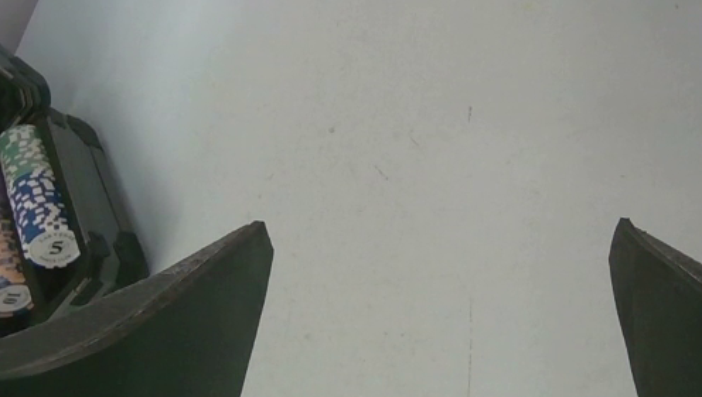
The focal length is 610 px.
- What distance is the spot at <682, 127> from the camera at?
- 277 mm from the camera.
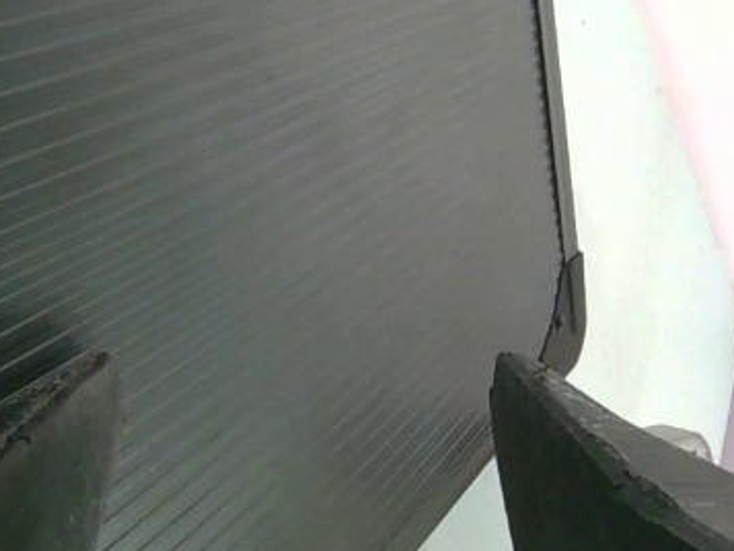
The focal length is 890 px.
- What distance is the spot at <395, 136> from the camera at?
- 222 mm from the camera.
